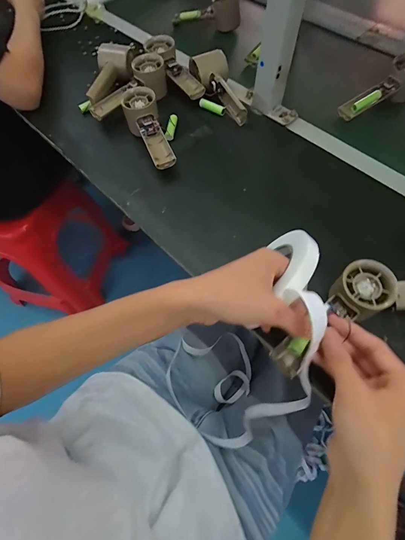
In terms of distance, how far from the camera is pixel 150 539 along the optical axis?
0.995 ft

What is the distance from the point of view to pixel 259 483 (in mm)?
404

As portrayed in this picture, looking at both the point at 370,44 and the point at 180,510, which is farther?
the point at 370,44

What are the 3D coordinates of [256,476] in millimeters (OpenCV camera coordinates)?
(72, 277, 402)

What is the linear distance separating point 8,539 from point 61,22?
91.7 cm

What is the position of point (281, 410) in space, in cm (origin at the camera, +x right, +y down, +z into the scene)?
(8.5, 15.2, 32.4)

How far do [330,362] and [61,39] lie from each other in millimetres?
849

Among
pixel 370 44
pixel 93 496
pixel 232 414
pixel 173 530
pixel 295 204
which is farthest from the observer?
pixel 370 44

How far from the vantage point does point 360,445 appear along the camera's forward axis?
22.4 centimetres

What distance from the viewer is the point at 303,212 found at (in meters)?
0.455

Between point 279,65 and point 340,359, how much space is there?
0.434 metres

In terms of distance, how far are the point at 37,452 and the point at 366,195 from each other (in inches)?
19.94

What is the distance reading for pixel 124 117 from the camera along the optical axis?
50.6 centimetres

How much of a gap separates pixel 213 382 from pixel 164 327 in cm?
28.1

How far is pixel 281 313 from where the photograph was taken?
0.257 meters

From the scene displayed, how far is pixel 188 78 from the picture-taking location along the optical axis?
1.762 ft

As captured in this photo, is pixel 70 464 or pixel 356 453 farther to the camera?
pixel 70 464

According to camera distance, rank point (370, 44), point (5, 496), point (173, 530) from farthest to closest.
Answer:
point (370, 44) > point (173, 530) > point (5, 496)

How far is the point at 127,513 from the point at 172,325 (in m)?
0.184

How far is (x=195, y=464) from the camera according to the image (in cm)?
38.7

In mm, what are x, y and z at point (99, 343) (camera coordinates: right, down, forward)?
(-99, 71, 289)

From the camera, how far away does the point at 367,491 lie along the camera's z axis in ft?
0.699

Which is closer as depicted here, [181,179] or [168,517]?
[168,517]
